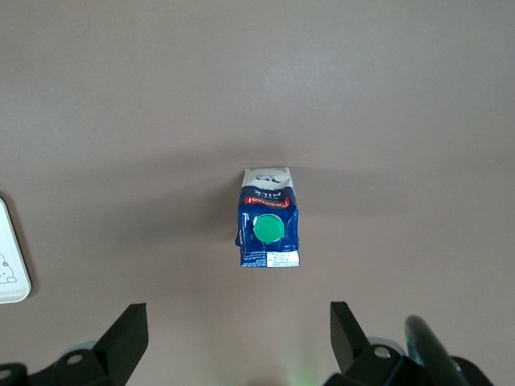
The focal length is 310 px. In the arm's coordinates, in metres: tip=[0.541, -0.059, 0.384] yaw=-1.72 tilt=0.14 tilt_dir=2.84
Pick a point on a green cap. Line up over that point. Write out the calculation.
Green cap: at (269, 225)
Where the gripper would land: (252, 199)
Error right in the picture: about 0.019 m
Error up in the picture: about -0.021 m
Picture right, in the arm's axes = (cos(yaw), sin(yaw)) = (cos(-1.72), sin(-1.72)) = (-0.149, -0.989)
Picture up, in the arm's axes = (-sin(yaw), cos(yaw)) = (0.989, -0.149)
Move = error right * picture right + error up * picture up = 0.019 * (-0.149, -0.989) + (-0.021) * (0.989, -0.149) = (-0.024, -0.016) m
Target = tip + move = (0.541, -0.059) + (-0.024, -0.016) = (0.517, -0.075) m
Distance to move = sqrt((-0.024)^2 + (-0.016)^2) = 0.029 m
Lined up to begin with (within 0.02 m)? 0.029 >= 0.02, so no
